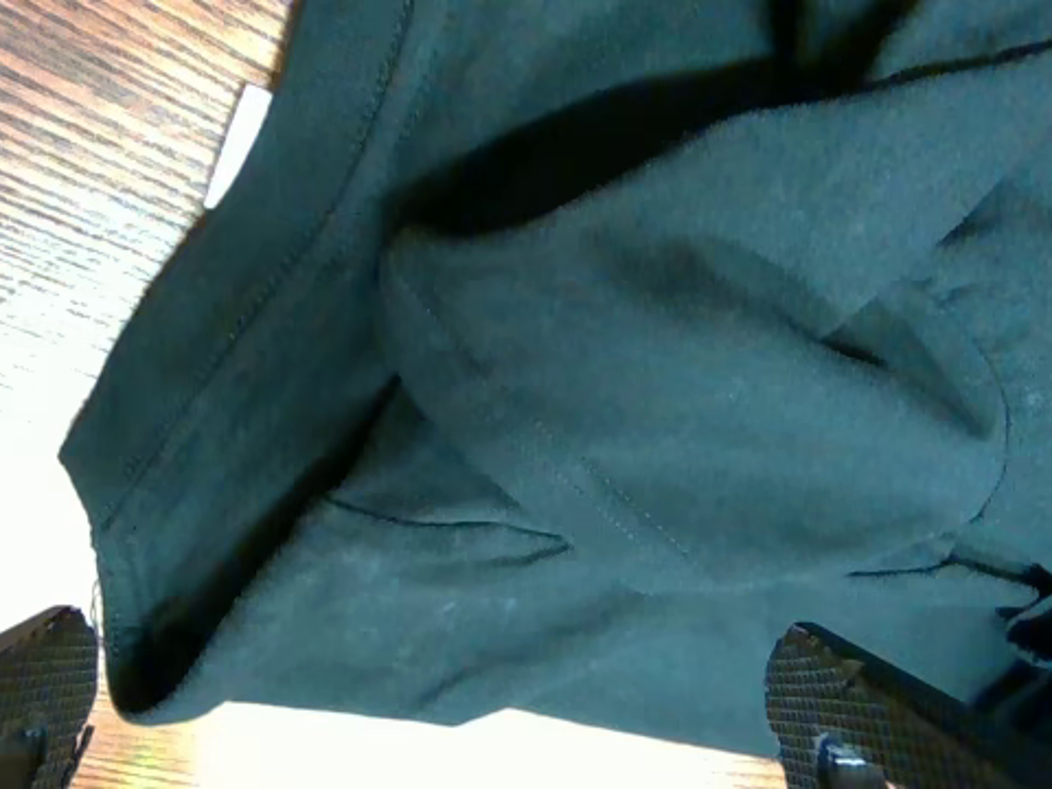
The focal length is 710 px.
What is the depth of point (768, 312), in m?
0.150
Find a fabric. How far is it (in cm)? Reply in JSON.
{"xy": [621, 362], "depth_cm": 15.0}
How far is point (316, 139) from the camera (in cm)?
14.0
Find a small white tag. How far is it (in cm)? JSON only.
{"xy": [250, 110], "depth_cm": 13.7}
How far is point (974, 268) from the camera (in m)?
0.163
